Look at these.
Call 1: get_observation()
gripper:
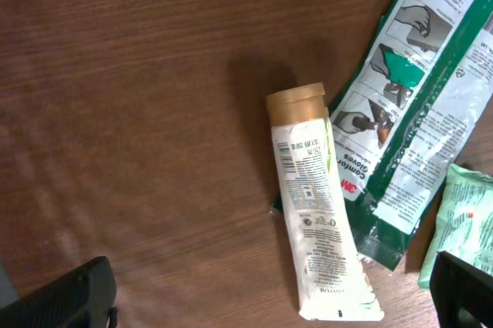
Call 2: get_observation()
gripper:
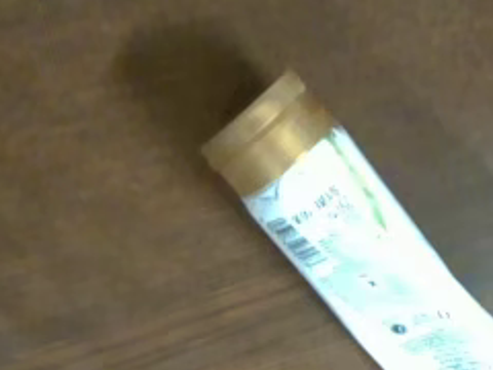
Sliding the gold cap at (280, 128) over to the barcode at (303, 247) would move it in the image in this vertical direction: down.
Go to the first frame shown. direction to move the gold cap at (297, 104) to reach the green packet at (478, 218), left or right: right
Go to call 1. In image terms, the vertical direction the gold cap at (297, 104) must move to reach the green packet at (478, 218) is down.
